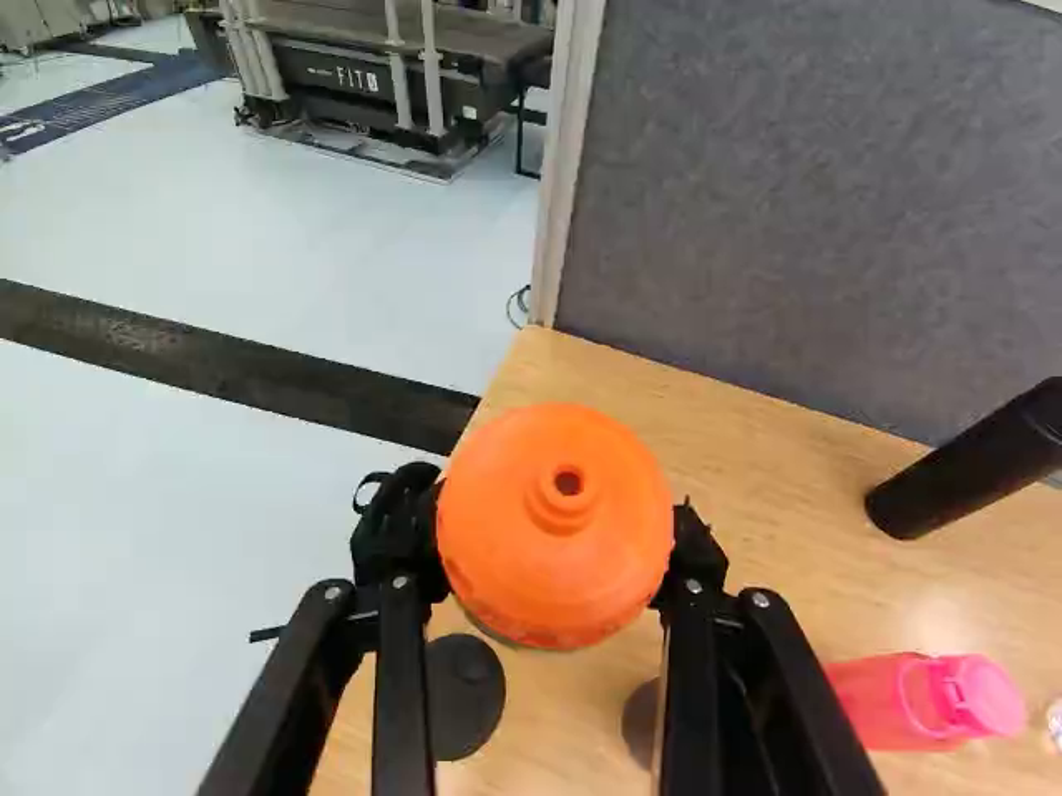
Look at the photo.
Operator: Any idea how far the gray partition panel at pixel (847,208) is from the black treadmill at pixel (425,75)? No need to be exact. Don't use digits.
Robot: two hundred twenty-seven centimetres
